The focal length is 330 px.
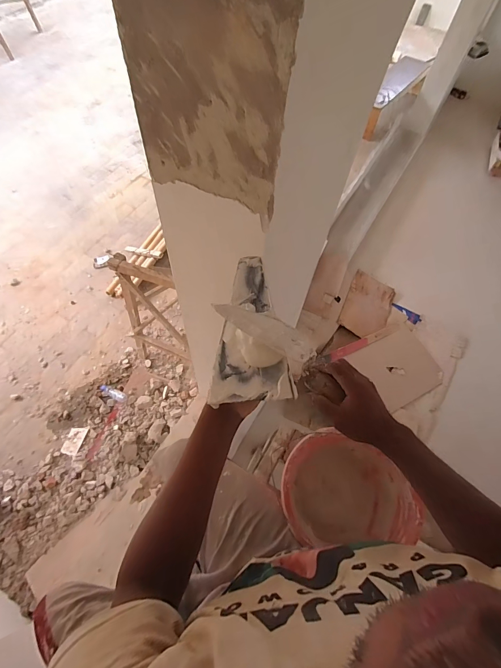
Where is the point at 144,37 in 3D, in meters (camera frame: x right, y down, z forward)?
(-0.164, -0.456, 0.509)

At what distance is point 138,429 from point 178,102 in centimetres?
214.2

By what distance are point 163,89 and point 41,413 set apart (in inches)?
97.06

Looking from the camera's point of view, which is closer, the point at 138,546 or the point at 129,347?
the point at 138,546

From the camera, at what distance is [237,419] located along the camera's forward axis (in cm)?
45.8

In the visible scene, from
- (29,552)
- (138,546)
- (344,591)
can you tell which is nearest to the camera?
(344,591)

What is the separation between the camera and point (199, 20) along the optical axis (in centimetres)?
45.7

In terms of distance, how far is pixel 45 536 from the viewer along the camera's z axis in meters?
1.99

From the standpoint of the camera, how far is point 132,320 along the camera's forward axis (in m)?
2.19

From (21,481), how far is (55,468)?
0.684 ft

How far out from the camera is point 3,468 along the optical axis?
7.097 ft

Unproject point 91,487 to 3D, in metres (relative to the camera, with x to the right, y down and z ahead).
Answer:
(-1.014, 0.978, 2.106)

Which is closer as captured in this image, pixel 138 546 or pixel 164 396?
pixel 138 546

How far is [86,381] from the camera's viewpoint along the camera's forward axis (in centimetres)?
252.0

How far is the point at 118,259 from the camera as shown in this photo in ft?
5.64

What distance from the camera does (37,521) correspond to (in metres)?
2.02

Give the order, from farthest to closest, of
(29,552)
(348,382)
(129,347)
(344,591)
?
(129,347)
(29,552)
(348,382)
(344,591)

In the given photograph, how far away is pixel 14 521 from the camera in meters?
2.01

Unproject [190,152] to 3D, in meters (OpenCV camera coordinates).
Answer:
(-0.116, -0.349, 0.637)

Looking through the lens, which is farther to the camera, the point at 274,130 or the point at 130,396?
the point at 130,396

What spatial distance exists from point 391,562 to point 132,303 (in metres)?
1.96

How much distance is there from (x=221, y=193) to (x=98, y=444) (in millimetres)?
2131

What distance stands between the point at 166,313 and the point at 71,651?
2402 millimetres
